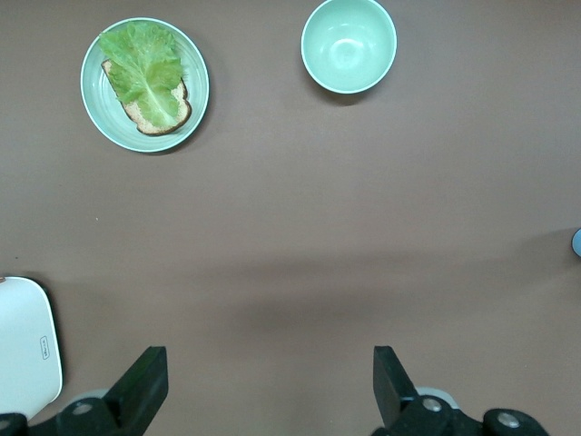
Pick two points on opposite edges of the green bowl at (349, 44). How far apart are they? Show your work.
Physical size ≈ 13.9 cm
Edges: (300, 47), (397, 47)
Size in the image = 397 − 300 = 97 px
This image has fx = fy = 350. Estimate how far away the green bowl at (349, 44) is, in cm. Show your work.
Distance = focal length × physical size ÷ size in the image = 350 × 13.9 ÷ 97 = 50.2 cm
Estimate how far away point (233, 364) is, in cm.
62.1
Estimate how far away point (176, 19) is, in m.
0.549
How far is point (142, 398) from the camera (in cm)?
12.6
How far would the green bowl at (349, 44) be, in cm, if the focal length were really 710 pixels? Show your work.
Distance = focal length × physical size ÷ size in the image = 710 × 13.9 ÷ 97 = 101.7 cm
